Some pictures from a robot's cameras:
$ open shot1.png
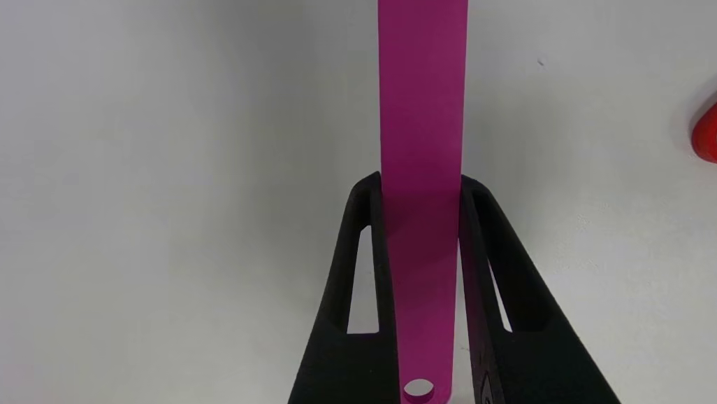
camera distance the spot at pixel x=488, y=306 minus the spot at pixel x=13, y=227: -4.3 in
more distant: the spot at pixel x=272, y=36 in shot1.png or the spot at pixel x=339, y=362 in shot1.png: the spot at pixel x=272, y=36 in shot1.png
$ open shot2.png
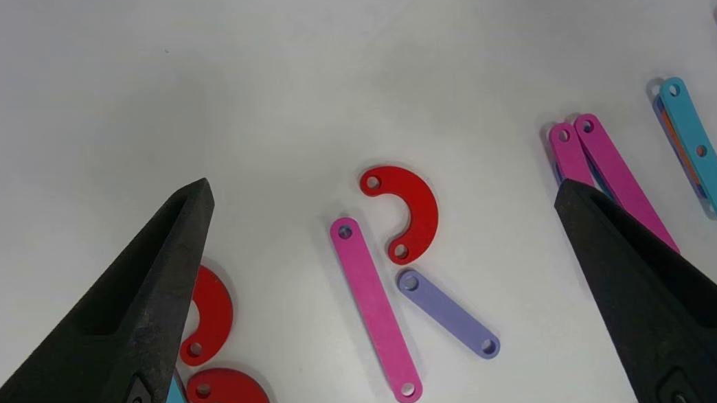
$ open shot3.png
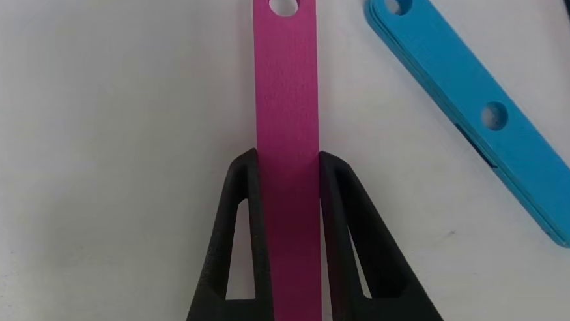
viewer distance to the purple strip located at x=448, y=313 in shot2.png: 12.0 in
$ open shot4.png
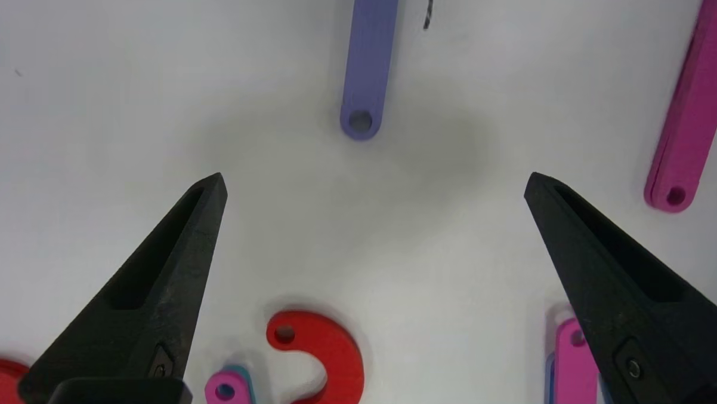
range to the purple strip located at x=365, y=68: 6.4 in
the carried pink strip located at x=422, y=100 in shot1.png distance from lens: 4.5 in
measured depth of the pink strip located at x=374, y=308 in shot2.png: 11.5 in
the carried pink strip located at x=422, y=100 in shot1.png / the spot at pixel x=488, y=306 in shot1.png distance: 2.1 in
